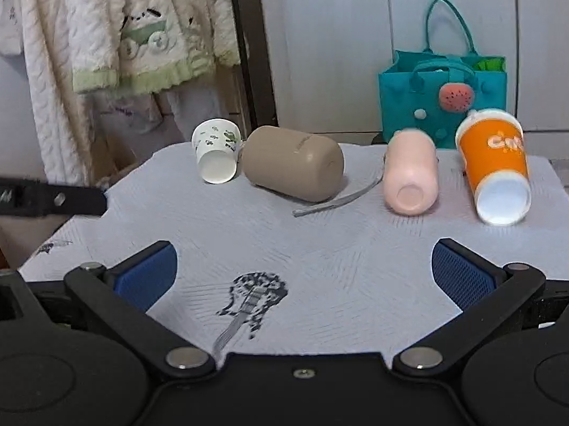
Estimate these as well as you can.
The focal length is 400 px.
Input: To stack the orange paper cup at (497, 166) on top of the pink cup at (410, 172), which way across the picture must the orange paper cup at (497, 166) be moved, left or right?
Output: Left
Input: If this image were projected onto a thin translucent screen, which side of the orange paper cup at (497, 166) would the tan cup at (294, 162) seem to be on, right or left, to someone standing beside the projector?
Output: Left
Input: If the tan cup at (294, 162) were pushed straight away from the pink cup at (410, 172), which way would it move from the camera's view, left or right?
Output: Left
